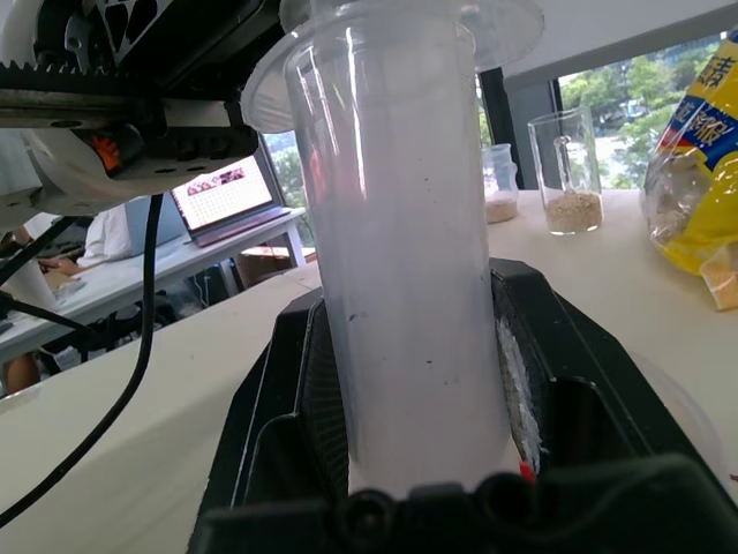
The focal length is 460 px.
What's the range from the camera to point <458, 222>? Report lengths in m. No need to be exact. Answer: 0.08 meters
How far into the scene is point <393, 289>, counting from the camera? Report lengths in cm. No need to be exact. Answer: 8 centimeters
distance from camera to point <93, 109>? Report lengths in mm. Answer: 113 millimeters
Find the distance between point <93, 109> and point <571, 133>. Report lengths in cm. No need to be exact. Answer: 44 centimeters
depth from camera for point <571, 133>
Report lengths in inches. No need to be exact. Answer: 18 inches
